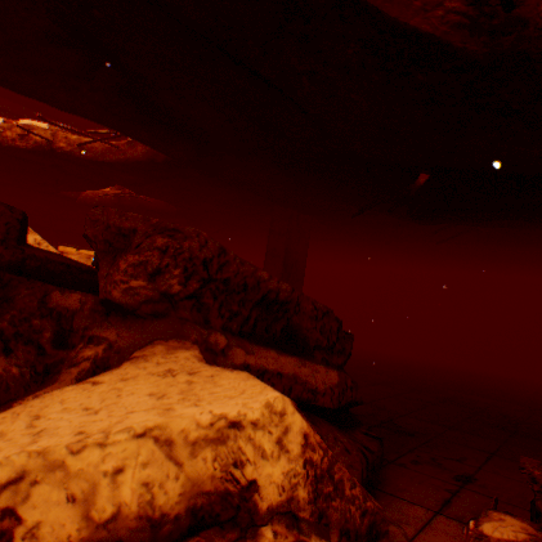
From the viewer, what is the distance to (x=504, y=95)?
5.16 ft

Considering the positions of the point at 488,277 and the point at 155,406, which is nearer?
the point at 155,406

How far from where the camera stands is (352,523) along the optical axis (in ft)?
4.26

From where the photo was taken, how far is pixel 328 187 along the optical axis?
4.37 meters

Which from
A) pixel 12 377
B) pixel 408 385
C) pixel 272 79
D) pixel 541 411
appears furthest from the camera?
pixel 408 385

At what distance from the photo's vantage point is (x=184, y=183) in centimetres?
620

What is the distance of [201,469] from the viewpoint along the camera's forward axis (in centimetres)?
121

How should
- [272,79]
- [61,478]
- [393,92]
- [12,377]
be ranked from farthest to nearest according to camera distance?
1. [272,79]
2. [12,377]
3. [393,92]
4. [61,478]

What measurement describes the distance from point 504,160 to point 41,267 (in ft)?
9.57

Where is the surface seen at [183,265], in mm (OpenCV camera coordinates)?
(-436, -40, 2196)

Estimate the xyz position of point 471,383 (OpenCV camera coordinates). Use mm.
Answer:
(4127, 2256, 8355)

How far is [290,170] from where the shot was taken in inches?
163

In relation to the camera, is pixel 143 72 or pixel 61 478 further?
pixel 143 72

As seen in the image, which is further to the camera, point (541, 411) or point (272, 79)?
point (541, 411)

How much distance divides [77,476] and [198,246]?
1264mm

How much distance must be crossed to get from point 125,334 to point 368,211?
4304 millimetres

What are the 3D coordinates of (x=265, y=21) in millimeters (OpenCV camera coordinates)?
(-22, -1063, 1641)

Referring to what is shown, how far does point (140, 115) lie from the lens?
361 centimetres

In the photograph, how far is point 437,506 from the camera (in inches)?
107

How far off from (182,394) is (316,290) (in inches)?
547

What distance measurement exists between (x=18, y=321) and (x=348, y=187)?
2.99 meters

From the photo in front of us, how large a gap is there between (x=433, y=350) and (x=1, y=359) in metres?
12.0

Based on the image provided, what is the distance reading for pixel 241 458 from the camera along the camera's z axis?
1.23 metres
